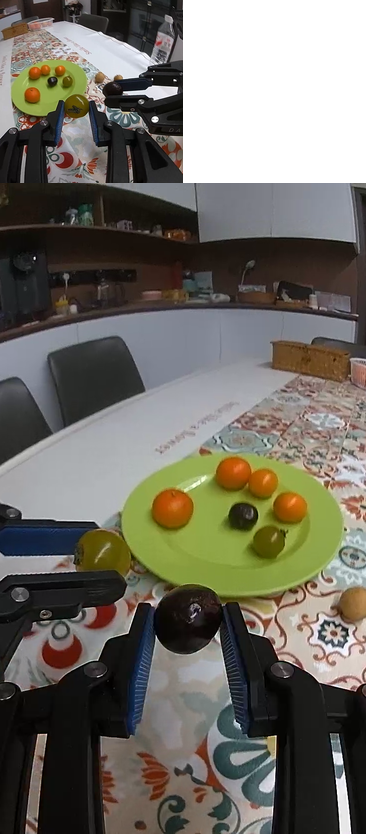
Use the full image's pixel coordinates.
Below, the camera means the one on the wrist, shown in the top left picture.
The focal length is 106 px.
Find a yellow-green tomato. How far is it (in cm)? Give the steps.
Position in the image: (76, 105)
Edge pixels: (64, 106), (89, 106)
Span in the image = 89 - 64 = 25 px
Physical span ≈ 2.8 cm
Distance = focal length × physical span / span in the image = 106 × 2.8 / 25 = 11.9 cm
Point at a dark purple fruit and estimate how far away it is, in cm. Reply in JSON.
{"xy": [112, 89], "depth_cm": 13.2}
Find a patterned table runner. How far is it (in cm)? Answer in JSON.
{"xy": [36, 49], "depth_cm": 50.8}
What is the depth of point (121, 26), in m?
2.276
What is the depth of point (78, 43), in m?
0.529
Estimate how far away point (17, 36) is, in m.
0.784
